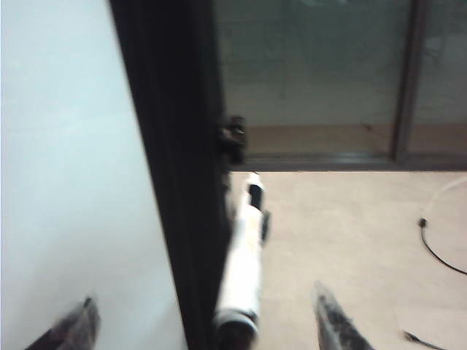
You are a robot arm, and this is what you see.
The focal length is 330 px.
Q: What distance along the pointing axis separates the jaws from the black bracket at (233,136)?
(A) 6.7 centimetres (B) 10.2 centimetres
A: A
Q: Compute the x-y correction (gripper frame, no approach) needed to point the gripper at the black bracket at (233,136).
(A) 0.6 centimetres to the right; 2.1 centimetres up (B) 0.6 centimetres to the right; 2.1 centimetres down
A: A
